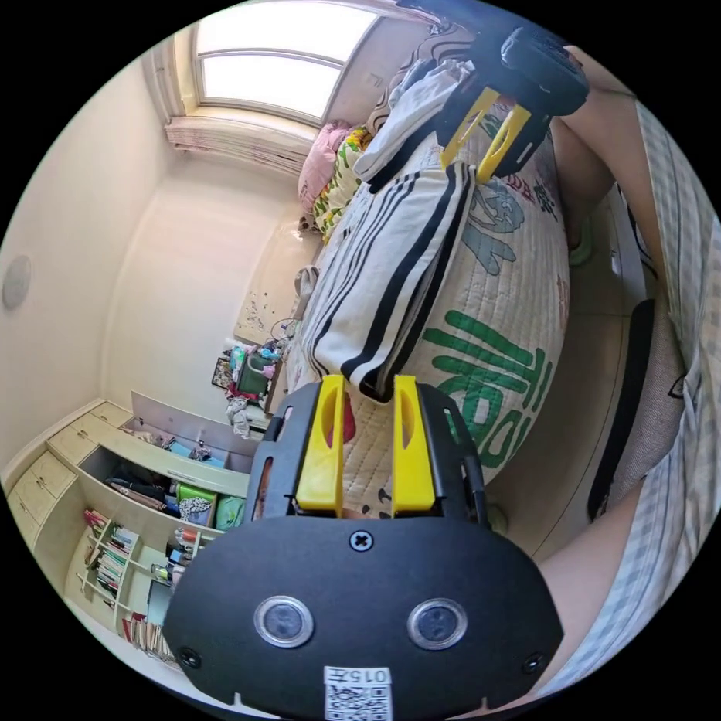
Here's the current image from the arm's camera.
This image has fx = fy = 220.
Tell me the distance between the camera and point x=426, y=440.
a: 0.2 feet
b: 0.1 feet
c: 0.3 feet
Answer: c
What distance is point x=297, y=482 from the camera at?
a: 0.2 feet
b: 0.4 feet
Answer: a
What's the distance between point x=304, y=445 and point x=190, y=435?
a: 4.4 feet
b: 9.5 feet
Answer: b
Camera distance of point x=190, y=435?
a: 3.3 feet
b: 4.6 feet
c: 2.3 feet
d: 6.6 feet
Answer: d
how far away is point x=236, y=462 from point x=297, y=482
a: 19.0 feet
b: 39.9 feet
c: 9.1 feet
Answer: c
Camera distance of point x=281, y=311?
a: 4.2 feet
b: 12.4 feet
c: 7.3 feet
d: 21.3 feet
Answer: c
